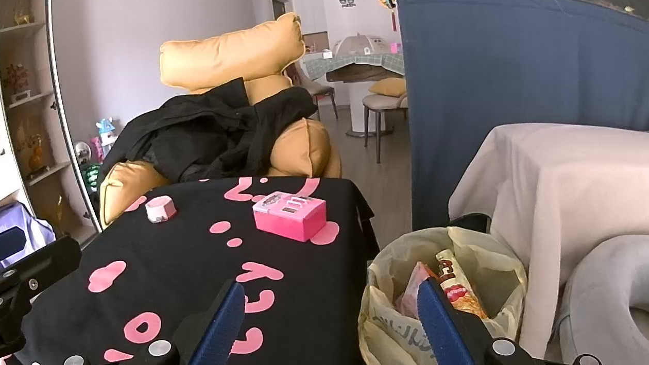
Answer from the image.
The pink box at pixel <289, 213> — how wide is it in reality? around 3.0 in
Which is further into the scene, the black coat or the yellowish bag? the black coat
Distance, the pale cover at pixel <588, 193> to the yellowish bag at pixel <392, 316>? around 11.6 in
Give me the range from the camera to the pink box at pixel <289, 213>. around 20.4 in
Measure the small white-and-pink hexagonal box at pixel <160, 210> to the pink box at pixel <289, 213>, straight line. around 12.1 in
